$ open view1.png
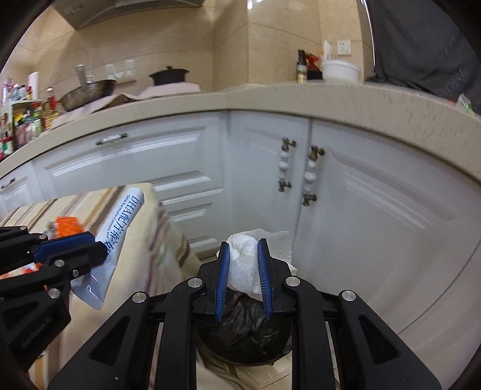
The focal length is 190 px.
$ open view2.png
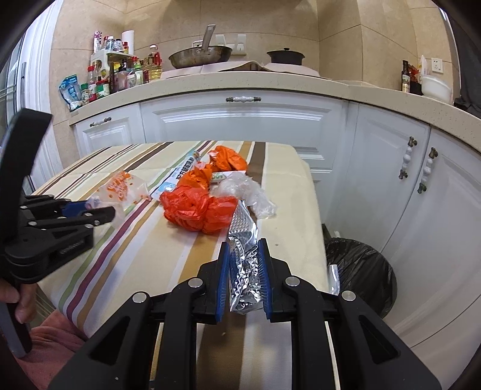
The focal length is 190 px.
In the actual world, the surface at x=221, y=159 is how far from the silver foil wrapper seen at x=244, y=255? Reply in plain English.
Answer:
The estimated distance from the silver foil wrapper seen at x=244, y=255 to the surface at x=221, y=159 is 20.5 cm.
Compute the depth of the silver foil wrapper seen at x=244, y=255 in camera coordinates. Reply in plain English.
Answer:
The silver foil wrapper seen at x=244, y=255 appears at a camera distance of 11.6 cm.
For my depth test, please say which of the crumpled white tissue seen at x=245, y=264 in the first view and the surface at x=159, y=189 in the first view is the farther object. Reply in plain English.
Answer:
Checking the crumpled white tissue seen at x=245, y=264 in the first view against the surface at x=159, y=189 in the first view, the farther from the camera turns out to be the surface at x=159, y=189 in the first view.
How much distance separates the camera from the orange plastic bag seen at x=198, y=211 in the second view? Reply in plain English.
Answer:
The orange plastic bag seen at x=198, y=211 in the second view appears at a camera distance of 16.7 cm.
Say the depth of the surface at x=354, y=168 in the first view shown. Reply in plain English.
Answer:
The z-distance from the camera to the surface at x=354, y=168 in the first view shown is 25.0 cm.
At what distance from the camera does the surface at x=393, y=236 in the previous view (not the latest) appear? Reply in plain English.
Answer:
Relative to the camera, the surface at x=393, y=236 in the previous view (not the latest) sits at a depth of 19.8 cm.
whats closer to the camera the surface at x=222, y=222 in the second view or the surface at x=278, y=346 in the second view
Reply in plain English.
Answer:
Measured from the camera, the closer of the surface at x=222, y=222 in the second view and the surface at x=278, y=346 in the second view is the surface at x=278, y=346 in the second view.
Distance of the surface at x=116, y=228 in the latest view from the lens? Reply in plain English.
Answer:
Measured from the camera, the surface at x=116, y=228 in the latest view is 19.9 cm away.
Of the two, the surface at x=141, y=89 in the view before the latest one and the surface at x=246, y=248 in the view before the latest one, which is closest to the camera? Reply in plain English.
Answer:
The nearer to the camera, of the surface at x=141, y=89 in the view before the latest one and the surface at x=246, y=248 in the view before the latest one, is the surface at x=246, y=248 in the view before the latest one.
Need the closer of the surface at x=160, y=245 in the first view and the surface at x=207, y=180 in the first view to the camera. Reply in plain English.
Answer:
Looking at the surface at x=160, y=245 in the first view and the surface at x=207, y=180 in the first view, the camera sits closer to the surface at x=160, y=245 in the first view.
